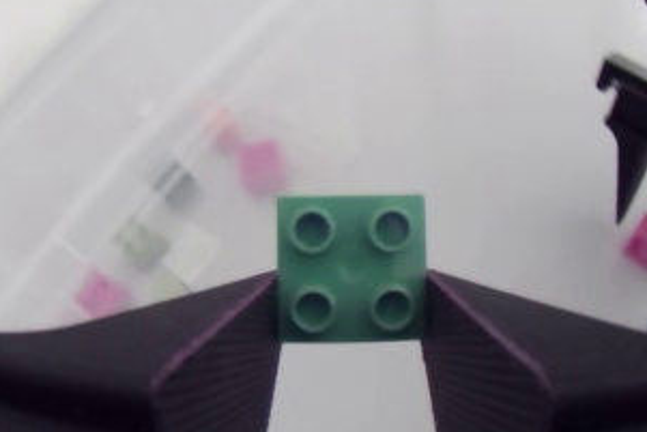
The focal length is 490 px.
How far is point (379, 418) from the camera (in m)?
0.254
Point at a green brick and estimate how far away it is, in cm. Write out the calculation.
Location: (353, 263)
Endpoints: (277, 270), (425, 267)
Size in pixels = sqrt((425 - 277)**2 + (270 - 267)**2) = 148 px
Physical size ~ 2.9 cm
Distance from the camera = focal length * physical size / size in pixels = 490 * 2.9 / 148 = 9.6 cm
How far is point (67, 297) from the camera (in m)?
0.157
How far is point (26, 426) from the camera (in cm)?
3.8
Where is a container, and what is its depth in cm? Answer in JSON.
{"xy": [63, 155], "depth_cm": 30.7}
